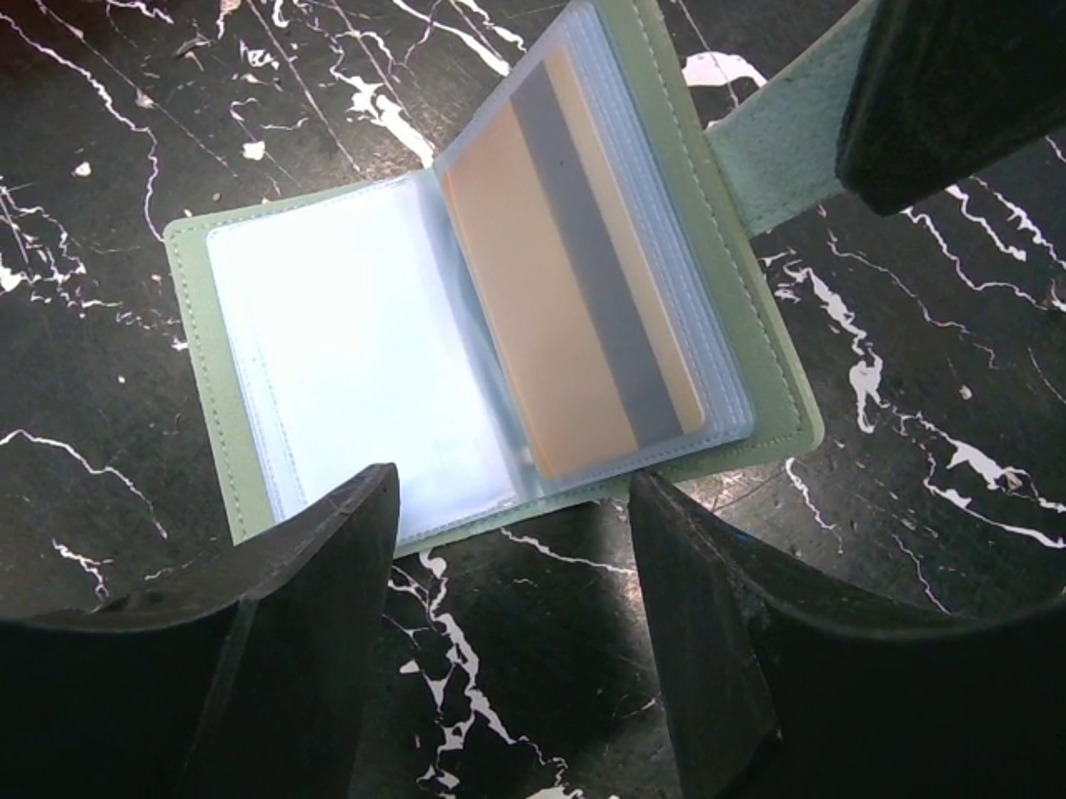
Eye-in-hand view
> camera to the tan-orange credit card distance pls
[A] 0.07 m [B] 0.27 m [C] 0.14 m
C
> What would a ruler say the tan-orange credit card is, lengthwise?
[A] 0.06 m [B] 0.09 m
B
